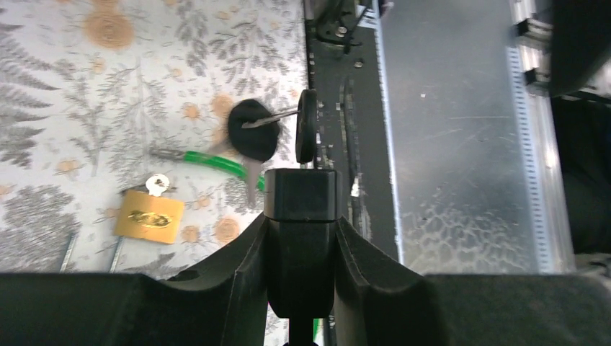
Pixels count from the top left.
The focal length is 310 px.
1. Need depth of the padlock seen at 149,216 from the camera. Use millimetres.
That's 309 mm.
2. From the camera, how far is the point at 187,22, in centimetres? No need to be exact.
It's about 37 cm away.
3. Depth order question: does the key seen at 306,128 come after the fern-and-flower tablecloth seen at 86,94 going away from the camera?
no
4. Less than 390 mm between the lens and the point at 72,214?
yes
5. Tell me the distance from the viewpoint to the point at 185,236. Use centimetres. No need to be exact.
34 cm.
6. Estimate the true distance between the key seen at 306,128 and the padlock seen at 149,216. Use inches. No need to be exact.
10 in or so.
